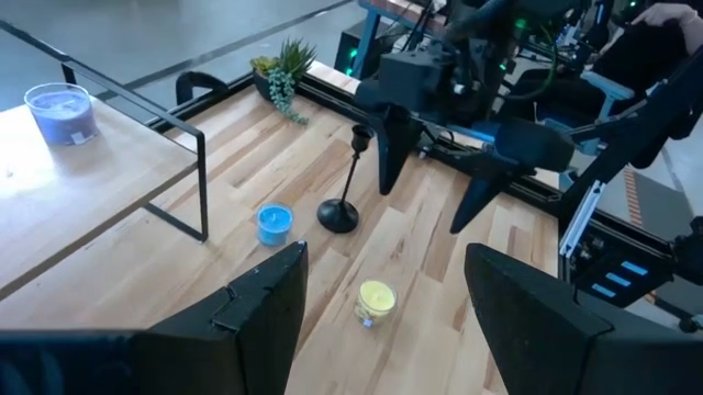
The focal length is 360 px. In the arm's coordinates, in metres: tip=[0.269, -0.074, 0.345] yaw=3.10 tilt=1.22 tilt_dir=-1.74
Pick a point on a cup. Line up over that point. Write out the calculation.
Cup: pixel (275, 217)
Going straight down, the gripper lands: below the picture
Gap right in the picture ≈ -0.031 m
Gap up in the picture ≈ 0.302 m
Picture right, in the arm's axes = (cos(yaw), sin(yaw)) = (cos(3.10), sin(3.10)) = (-0.999, 0.042)
Picture up, in the arm's axes = (-sin(yaw), cos(yaw)) = (-0.042, -0.999)
Move = gap right · picture right + gap up · picture up = -0.031 · (-0.999, 0.042) + 0.302 · (-0.042, -0.999) = (0.018, -0.303) m
Target = tip + move = (0.269, -0.074) + (0.018, -0.303) = (0.287, -0.377) m
Distance to move = √(0.018² + (-0.303)²) = 0.304 m
Lined up before moving (within 0.02 m)? 0.304 ≥ 0.02, so no
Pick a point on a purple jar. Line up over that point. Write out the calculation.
Purple jar: pixel (57, 100)
Going straight down, the gripper lands: below the picture
Gap right in the picture ≈ -0.272 m
Gap up in the picture ≈ 0.266 m
Picture right, in the arm's axes = (cos(yaw), sin(yaw)) = (cos(3.10), sin(3.10)) = (-0.999, 0.042)
Picture up, in the arm's axes = (-sin(yaw), cos(yaw)) = (-0.042, -0.999)
Move = gap right · picture right + gap up · picture up = -0.272 · (-0.999, 0.042) + 0.266 · (-0.042, -0.999) = (0.261, -0.277) m
Target = tip + move = (0.269, -0.074) + (0.261, -0.277) = (0.530, -0.351) m
Distance to move = √(0.261² + (-0.277)²) = 0.381 m
Lined up before moving (within 0.02 m)? 0.381 ≥ 0.02, so no
